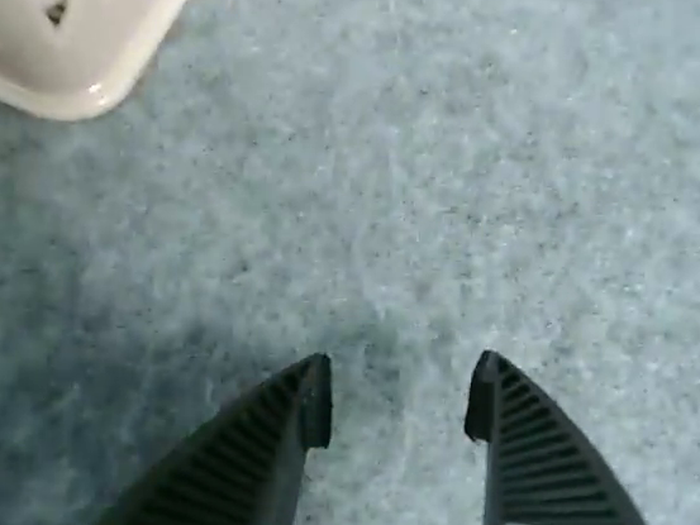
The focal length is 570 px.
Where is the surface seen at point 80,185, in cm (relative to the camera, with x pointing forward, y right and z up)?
(15.4, -7.1, 2.0)

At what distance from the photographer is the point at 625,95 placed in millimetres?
181

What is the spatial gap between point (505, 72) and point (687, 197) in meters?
0.068

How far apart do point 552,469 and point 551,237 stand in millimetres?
89

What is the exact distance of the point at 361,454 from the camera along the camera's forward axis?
14.2 centimetres

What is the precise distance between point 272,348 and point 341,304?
0.069ft

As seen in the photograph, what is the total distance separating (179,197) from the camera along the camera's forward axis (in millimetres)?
156

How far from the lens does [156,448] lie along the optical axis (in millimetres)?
138

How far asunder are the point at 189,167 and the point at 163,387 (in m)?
0.059

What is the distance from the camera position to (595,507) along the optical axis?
0.267ft

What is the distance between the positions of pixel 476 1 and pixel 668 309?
113 mm

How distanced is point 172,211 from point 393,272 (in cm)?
6.1

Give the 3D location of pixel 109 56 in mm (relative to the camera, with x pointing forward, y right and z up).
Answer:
(154, -63, 54)

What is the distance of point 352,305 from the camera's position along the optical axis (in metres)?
0.153

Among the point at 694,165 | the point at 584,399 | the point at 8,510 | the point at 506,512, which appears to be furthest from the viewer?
the point at 694,165

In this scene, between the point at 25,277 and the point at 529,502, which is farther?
the point at 25,277

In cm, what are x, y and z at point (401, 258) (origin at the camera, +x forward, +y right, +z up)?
(15.8, 1.4, 0.1)

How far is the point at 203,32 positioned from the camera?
0.560ft

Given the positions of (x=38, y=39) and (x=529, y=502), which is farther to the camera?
(x=38, y=39)

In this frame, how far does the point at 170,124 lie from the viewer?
0.162 metres

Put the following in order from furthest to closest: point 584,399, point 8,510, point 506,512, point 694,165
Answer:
point 694,165 → point 584,399 → point 8,510 → point 506,512

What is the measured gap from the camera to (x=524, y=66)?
0.180 meters
